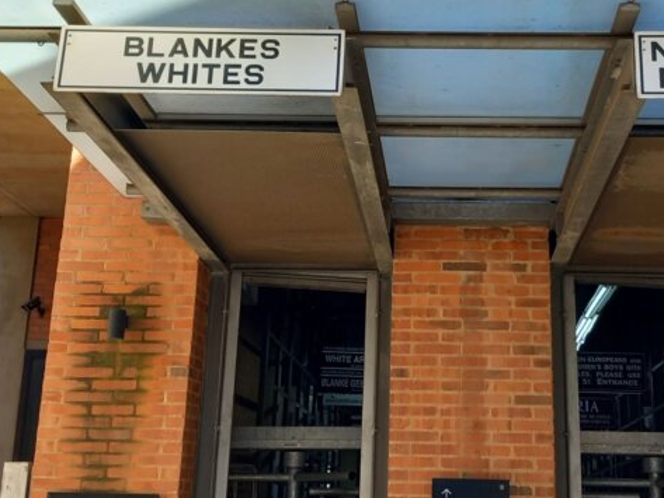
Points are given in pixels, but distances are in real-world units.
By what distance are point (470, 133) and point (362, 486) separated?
284cm

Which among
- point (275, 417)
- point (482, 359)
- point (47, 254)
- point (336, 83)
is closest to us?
point (336, 83)

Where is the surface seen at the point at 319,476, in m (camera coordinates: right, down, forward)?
(-0.07, 1.49, 7.34)

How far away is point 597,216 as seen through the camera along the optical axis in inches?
243

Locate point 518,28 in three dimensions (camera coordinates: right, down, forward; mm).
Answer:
(781, -921, 4428)

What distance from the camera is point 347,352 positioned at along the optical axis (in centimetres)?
769

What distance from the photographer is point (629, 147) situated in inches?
201

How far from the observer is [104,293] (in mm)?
7386

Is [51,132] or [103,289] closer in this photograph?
[103,289]

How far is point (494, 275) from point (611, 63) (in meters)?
2.78

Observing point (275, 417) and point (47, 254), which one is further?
point (47, 254)

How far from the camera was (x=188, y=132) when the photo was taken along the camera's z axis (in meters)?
5.18

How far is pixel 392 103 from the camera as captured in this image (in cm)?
522

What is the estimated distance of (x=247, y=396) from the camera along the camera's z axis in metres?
7.98

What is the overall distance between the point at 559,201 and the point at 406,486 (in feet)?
6.59

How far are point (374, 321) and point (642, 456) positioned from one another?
1985 mm

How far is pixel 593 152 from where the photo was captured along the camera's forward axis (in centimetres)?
502

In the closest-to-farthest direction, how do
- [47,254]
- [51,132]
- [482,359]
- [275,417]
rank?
1. [482,359]
2. [275,417]
3. [51,132]
4. [47,254]

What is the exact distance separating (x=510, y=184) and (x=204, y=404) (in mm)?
2593

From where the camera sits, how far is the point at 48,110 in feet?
18.0

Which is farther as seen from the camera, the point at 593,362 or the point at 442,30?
the point at 593,362

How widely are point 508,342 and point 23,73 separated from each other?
3.48m

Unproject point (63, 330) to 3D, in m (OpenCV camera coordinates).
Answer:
(-1.75, 0.52, 7.34)
